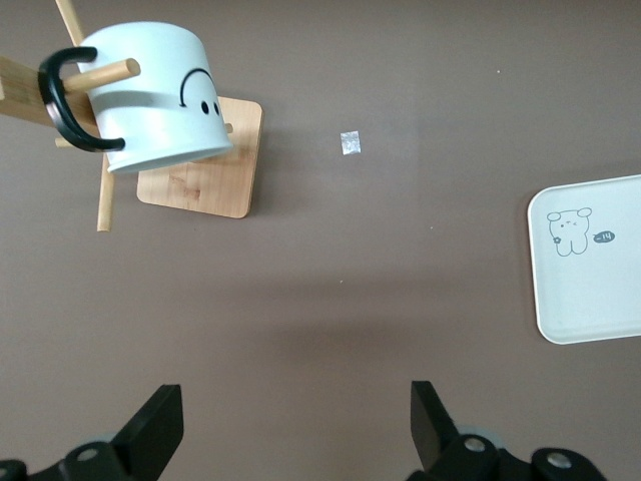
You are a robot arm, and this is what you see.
Estimate how far the small white scrap at column 351, row 140 sits to the left or right of the gripper tips. I need it in meters. Count right as positive.
=> 0.047
how much to move the arm left or right and up or down so it lines up with the handle at column 52, row 89
I need it in meters. Count right and up as positive.
=> -0.142, 0.144
Would the hand remain short of the handle at column 52, row 89 following a 0.1 metres forward move along its axis?
=> no
how much further does the gripper need to advance to be level with the cup at column 158, row 117
I need it in meters.
=> 0.094
